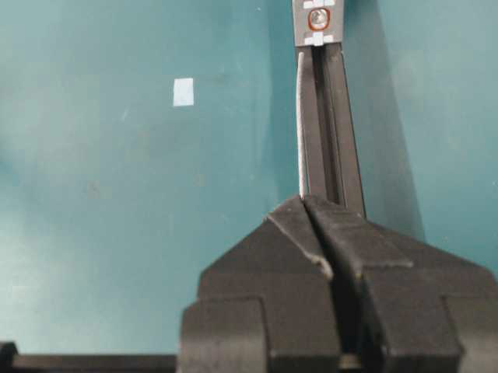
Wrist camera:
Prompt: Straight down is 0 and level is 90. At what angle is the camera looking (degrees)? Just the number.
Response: 29

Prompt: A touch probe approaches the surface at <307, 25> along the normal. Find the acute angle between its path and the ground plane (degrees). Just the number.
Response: 1

